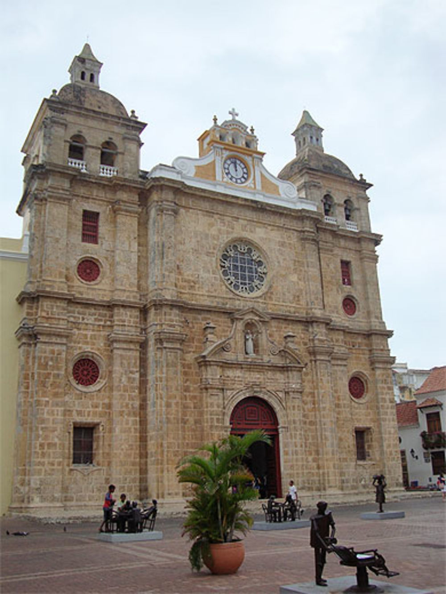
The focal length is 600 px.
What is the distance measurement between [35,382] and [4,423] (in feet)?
6.19

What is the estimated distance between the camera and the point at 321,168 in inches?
1309

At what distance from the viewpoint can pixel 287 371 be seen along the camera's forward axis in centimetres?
2655

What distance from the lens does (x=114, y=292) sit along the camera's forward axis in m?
24.2

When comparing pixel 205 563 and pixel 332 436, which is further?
pixel 332 436

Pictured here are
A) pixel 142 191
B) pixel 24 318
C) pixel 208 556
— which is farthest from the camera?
pixel 142 191

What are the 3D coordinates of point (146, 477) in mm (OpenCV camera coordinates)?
(-2961, 6969, 22906)

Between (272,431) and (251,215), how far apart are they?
10.2 m

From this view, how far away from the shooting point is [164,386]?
76.3 feet

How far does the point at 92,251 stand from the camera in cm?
2481

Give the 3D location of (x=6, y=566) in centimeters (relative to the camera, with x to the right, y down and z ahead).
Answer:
(-406, 506, 1116)

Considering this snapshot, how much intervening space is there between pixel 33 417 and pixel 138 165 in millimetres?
12119

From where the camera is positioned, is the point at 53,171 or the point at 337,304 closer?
the point at 53,171

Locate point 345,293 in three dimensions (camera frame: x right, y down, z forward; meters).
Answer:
(6.41, -0.16, 31.14)

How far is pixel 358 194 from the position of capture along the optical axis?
33938mm

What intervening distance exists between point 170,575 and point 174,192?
744 inches

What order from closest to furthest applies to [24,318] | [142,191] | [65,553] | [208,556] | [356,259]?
[208,556] → [65,553] → [24,318] → [142,191] → [356,259]

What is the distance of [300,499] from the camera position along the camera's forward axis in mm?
24906

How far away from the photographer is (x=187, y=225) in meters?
26.6

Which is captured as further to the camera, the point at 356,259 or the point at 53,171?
the point at 356,259

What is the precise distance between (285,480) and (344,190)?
54.6 ft

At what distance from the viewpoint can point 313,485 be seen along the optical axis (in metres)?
25.8

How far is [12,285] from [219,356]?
8837mm
